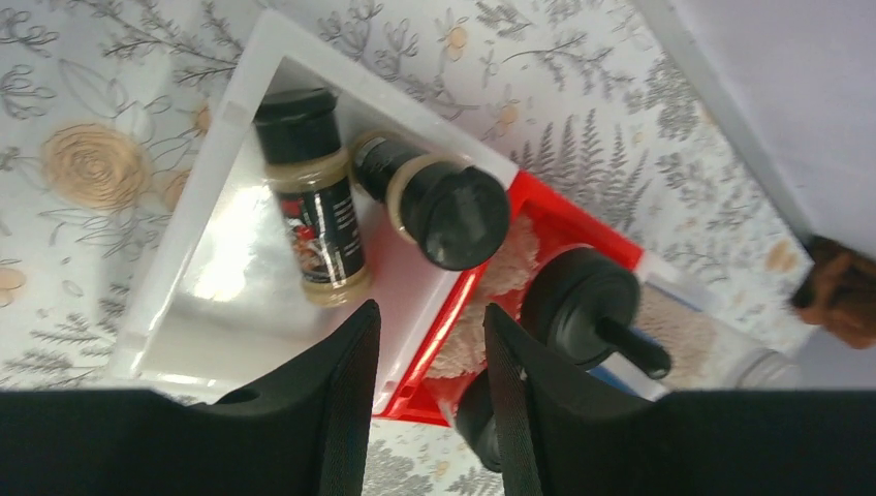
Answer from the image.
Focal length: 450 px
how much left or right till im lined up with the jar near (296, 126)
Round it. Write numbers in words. Six centimetres to the left
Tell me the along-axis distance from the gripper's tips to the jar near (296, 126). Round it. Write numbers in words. Eight centimetres
